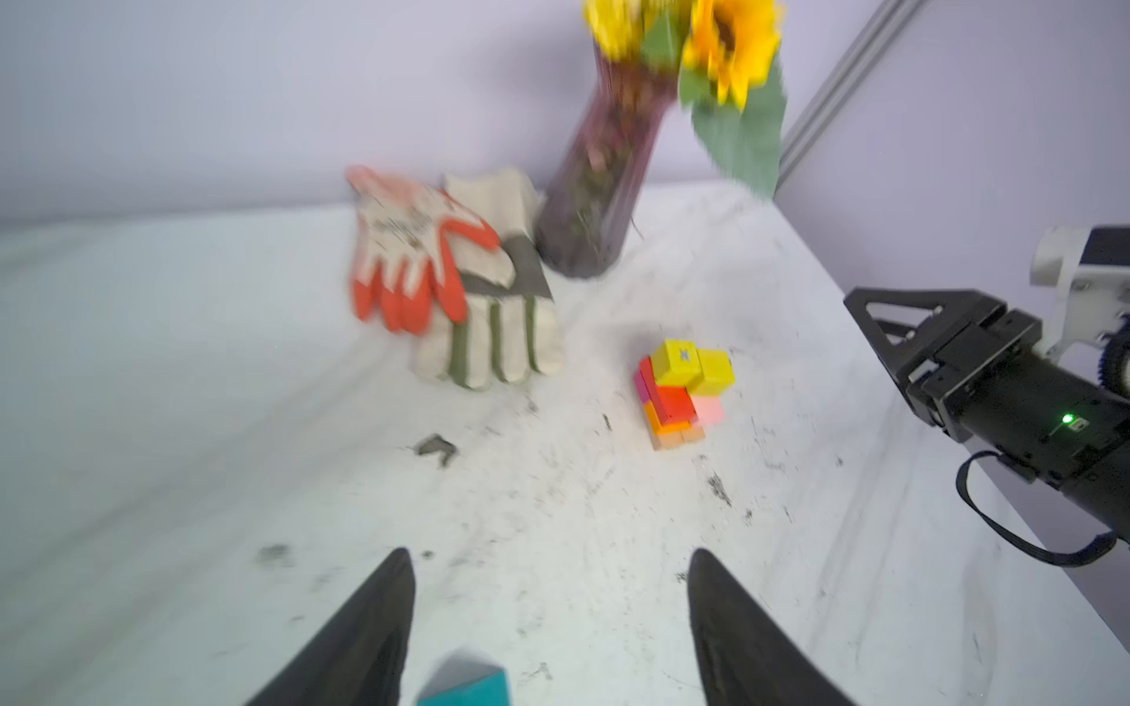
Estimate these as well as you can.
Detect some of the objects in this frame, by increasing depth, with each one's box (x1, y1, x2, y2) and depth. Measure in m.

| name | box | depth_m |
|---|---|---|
| yellow sunflower | [683, 0, 780, 110] | 0.262 |
| yellow block | [651, 340, 700, 387] | 0.336 |
| yellow block | [686, 350, 735, 397] | 0.338 |
| red block | [640, 357, 696, 425] | 0.350 |
| pink block | [691, 395, 725, 426] | 0.357 |
| work glove | [346, 166, 500, 334] | 0.380 |
| work glove | [414, 168, 564, 389] | 0.385 |
| glass vase | [535, 48, 677, 278] | 0.396 |

